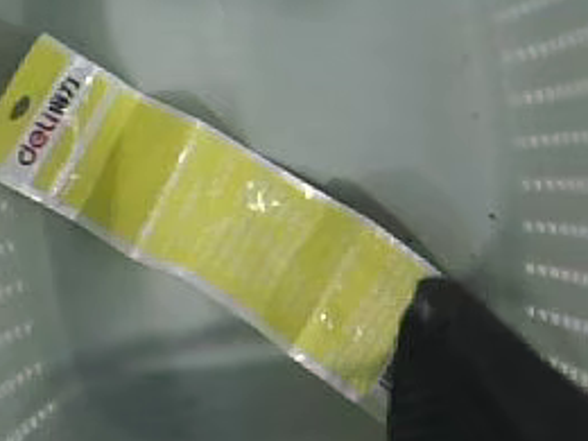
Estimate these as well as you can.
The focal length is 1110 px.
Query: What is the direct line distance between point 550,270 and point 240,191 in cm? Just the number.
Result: 7.8
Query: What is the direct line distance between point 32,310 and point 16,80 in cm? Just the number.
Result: 6.3
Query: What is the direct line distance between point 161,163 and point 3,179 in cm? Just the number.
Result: 4.0
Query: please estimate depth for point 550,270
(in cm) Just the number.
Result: 28.2
